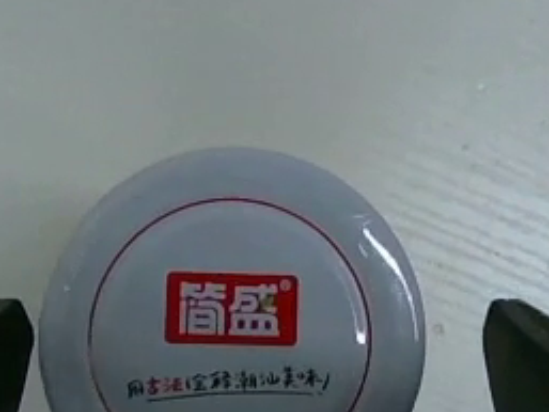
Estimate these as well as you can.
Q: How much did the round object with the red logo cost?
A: Can't tell from the photo
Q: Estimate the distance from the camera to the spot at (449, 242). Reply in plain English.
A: 9.1 inches, roughly.
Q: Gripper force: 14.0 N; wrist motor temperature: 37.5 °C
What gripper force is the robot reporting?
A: The reported gripper force is 14.0 N.
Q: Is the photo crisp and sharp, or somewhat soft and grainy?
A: Somewhat soft and grainy
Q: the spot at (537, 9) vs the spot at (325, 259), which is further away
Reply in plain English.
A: Probably the spot at (537, 9).
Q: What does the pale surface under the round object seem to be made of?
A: It seems to be wood or a wood-look laminate, with a visible grain.
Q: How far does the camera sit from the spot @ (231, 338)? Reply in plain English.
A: Roughly 5.1 inches.
